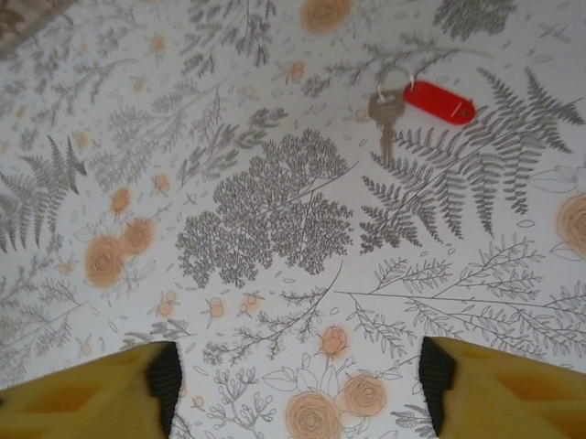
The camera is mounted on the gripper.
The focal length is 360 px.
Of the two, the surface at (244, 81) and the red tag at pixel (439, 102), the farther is the surface at (244, 81).
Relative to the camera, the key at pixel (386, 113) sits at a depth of 253 mm.
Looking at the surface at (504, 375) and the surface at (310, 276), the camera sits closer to the surface at (504, 375).
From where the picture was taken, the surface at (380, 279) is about 241 mm away.
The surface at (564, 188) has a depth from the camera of 214 mm.
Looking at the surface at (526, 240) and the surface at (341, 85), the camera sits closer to the surface at (526, 240).
